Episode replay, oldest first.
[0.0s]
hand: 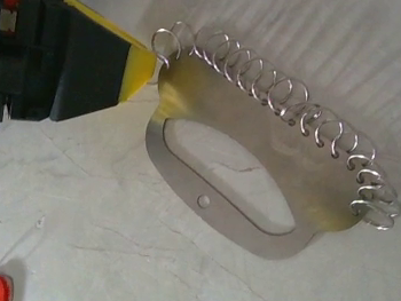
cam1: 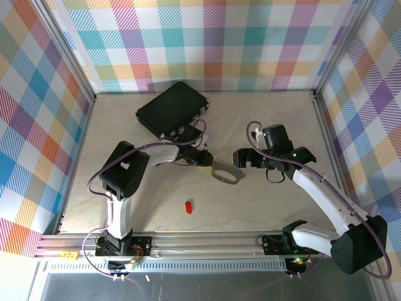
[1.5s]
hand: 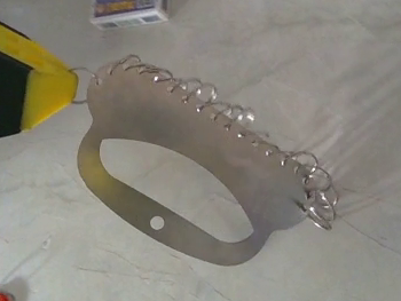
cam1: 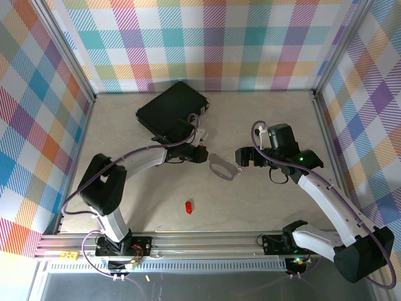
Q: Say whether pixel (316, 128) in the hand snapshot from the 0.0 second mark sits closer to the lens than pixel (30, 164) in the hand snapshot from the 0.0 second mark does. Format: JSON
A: {"answer": true}
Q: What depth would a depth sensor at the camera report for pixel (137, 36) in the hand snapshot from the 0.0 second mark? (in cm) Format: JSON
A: {"answer_cm": 30.3}
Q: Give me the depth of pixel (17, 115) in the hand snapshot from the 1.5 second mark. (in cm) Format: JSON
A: {"answer_cm": 22.7}
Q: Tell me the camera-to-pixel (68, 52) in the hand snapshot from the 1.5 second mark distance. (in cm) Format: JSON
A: {"answer_cm": 37.1}
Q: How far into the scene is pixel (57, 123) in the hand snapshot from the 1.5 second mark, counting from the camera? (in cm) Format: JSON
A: {"answer_cm": 36.3}
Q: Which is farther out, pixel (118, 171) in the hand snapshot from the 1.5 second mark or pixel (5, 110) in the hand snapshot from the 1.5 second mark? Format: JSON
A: {"answer": "pixel (118, 171) in the hand snapshot from the 1.5 second mark"}
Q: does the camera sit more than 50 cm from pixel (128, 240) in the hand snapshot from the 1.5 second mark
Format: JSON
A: {"answer": false}
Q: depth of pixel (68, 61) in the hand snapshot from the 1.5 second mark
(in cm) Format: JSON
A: {"answer_cm": 37.0}
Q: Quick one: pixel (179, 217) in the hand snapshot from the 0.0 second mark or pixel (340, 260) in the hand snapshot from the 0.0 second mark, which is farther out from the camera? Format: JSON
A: {"answer": "pixel (179, 217) in the hand snapshot from the 0.0 second mark"}
